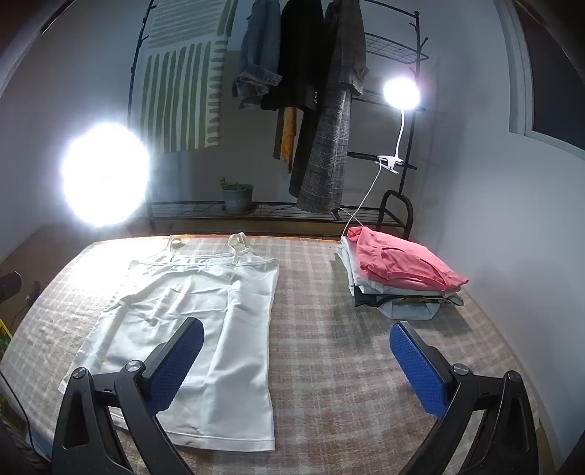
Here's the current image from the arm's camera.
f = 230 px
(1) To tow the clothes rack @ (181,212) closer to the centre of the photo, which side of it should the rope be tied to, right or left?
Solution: right
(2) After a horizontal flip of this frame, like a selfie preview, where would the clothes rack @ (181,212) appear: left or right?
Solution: right
